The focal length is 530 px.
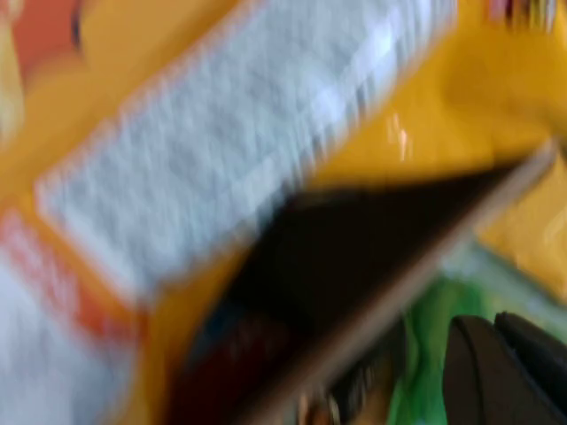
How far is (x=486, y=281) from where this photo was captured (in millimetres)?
324

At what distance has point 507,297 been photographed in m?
0.320

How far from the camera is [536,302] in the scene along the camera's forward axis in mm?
320

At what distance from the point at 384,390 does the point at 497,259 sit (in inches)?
4.26

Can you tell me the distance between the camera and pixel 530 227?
0.318 meters

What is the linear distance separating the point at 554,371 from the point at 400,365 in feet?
0.702

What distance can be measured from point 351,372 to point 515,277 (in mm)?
117

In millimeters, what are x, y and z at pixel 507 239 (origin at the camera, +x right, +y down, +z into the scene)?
(134, 12, 318)

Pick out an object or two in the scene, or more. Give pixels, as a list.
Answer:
- bag (221, 151)

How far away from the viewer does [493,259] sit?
1.076 ft

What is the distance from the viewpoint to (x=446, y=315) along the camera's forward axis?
28.9cm

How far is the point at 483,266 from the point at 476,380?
0.835ft

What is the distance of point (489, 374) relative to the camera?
8.6 centimetres

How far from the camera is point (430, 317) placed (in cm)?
29.0

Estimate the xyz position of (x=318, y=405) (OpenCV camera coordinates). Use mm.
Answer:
(20, 100, 288)
